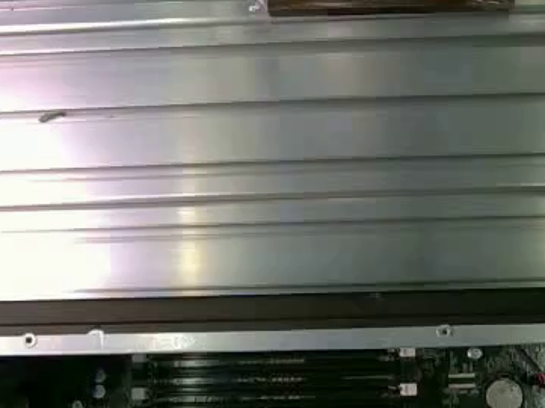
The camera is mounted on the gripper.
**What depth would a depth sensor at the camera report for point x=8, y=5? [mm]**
Maybe 442mm.

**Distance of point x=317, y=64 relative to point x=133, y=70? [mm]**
My estimate is 124mm.

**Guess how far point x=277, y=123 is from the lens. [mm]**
I'd estimate 401mm.

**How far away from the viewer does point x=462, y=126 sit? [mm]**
Roughly 384mm.

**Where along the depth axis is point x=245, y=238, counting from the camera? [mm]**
It's 391mm away.

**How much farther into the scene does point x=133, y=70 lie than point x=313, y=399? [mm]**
Point x=133, y=70 is 92mm farther back.

